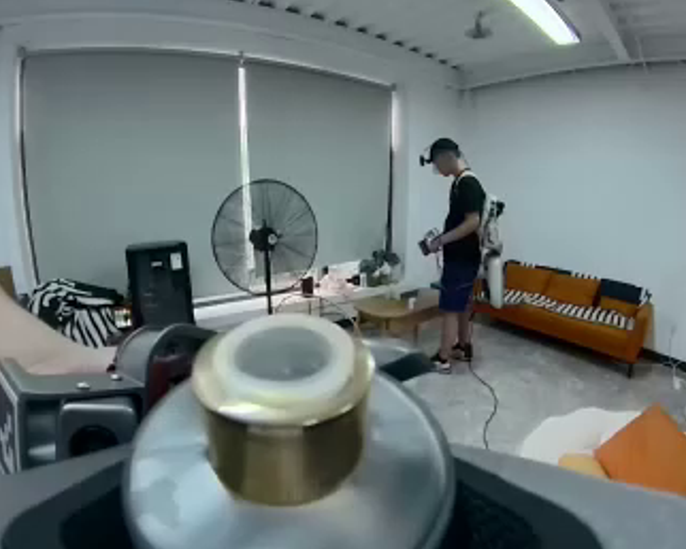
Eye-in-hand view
How far does the spot at column 94, row 135 lie from the point of view of this shot? In m, please.
1.94 m

Order the spot at column 520, row 141 and the spot at column 122, row 290 by distance to the camera: which is closest?
The spot at column 122, row 290

Depth of the spot at column 480, row 360 from the viewer? In m, please.
2.75 m

Could you estimate how far the spot at column 135, row 311 is from the camera? In m, please.
1.77 m

Depth to the spot at column 269, row 301, please. In m, please.
2.34 m

Could you estimate how far the spot at column 557, row 218 is from the camera? In m, please.
3.29 m

